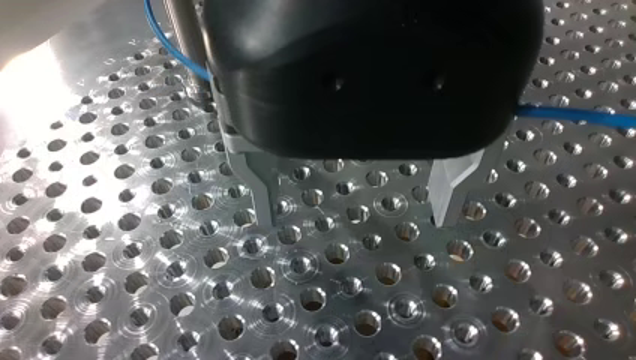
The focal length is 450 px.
Input: Need the closer of the spot at pixel column 570, row 341 and the spot at pixel column 117, row 54 to the camera.
Output: spot at pixel column 570, row 341
Input: Say the depth of the spot at pixel column 152, row 261. Measure in millimetres. Just the number.
Output: 169
Input: What's the camera depth reading for the spot at pixel column 579, row 132, in millimetres? Just the number.
Output: 203
